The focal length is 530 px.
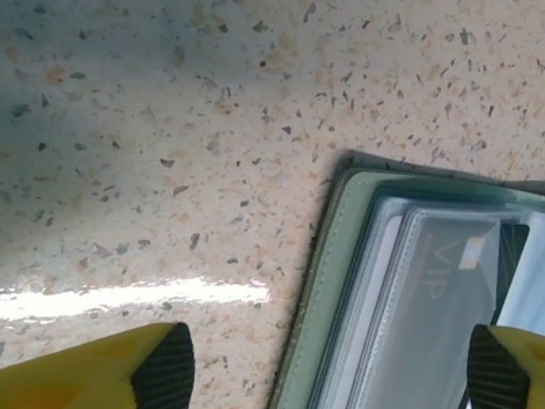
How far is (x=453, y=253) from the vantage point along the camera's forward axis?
158 mm

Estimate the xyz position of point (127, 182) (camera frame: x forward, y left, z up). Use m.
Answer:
(0.120, 0.032, 0.005)

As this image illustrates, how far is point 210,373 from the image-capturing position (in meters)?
0.151

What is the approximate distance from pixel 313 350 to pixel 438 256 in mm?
46

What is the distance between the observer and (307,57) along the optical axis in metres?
0.128

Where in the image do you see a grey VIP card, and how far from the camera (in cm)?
(433, 350), 17.0 cm

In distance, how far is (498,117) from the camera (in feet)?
0.553

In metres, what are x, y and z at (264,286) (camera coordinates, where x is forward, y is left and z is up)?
(0.148, 0.002, -0.022)

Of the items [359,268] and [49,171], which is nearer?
[49,171]

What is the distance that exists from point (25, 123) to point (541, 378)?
0.326 ft

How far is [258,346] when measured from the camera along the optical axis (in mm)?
155

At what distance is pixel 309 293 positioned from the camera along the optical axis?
150 millimetres

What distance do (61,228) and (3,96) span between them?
1.17 inches

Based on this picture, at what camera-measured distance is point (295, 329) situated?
0.154m

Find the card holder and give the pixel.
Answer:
(337, 323)

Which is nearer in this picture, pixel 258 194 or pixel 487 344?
pixel 487 344

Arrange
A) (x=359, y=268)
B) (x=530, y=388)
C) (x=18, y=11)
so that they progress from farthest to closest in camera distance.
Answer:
1. (x=359, y=268)
2. (x=18, y=11)
3. (x=530, y=388)

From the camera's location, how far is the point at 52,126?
0.108 m

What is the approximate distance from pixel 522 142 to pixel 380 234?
7.5cm
